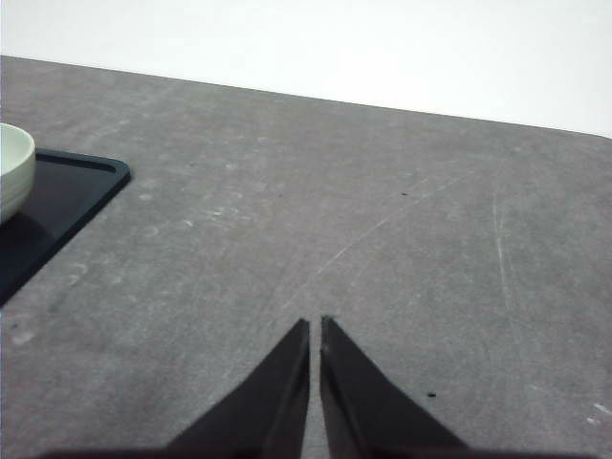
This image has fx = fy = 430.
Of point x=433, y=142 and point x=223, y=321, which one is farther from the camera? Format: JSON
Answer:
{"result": "point x=433, y=142"}
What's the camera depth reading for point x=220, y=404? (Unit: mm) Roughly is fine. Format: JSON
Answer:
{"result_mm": 79}
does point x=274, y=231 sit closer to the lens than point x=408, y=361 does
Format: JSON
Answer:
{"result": false}
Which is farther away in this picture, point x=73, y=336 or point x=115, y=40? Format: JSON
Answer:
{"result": "point x=115, y=40"}
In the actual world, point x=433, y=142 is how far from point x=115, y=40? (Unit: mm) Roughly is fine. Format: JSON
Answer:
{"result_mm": 513}
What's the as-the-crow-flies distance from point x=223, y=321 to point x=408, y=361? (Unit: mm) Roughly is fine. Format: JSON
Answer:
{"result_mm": 120}
